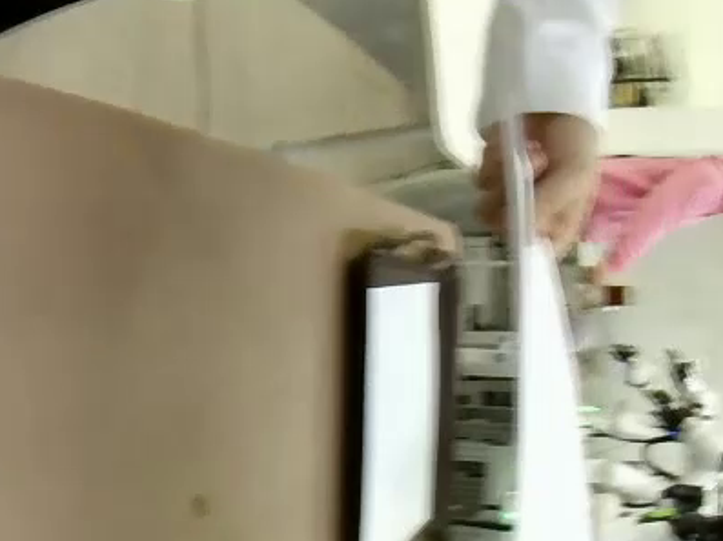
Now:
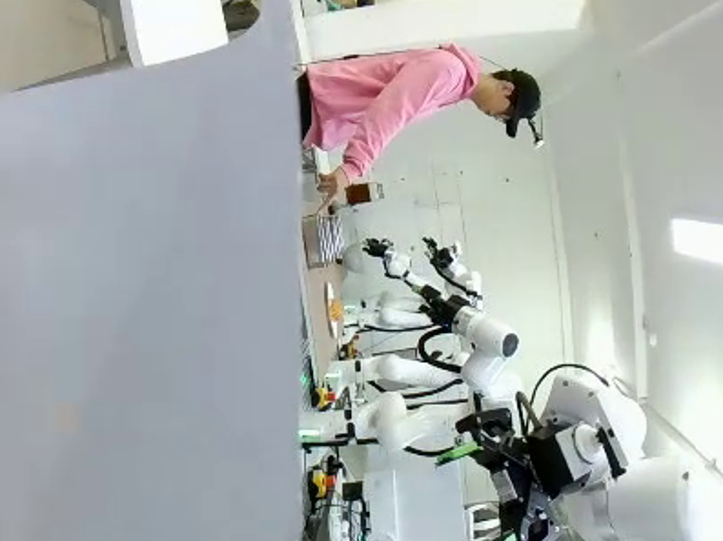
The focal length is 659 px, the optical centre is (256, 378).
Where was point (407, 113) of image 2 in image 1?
[668, 219]
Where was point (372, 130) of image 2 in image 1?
[634, 231]
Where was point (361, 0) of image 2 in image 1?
[638, 100]
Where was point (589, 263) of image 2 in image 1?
out of view
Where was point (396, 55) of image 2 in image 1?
[664, 160]
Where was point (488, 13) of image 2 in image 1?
out of view
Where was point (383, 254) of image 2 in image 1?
[627, 359]
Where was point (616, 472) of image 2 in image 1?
out of view
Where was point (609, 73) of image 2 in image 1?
out of view
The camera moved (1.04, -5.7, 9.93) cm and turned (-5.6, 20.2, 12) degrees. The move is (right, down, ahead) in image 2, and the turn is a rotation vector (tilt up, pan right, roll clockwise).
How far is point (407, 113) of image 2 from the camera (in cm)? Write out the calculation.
Match in image 1: (668, 219)
Lens distortion: too large to triangulate
Depth ≈ 214.4 cm
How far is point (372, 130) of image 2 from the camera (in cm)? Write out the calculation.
Match in image 1: (634, 231)
Lens distortion: too large to triangulate
Depth ≈ 214.9 cm
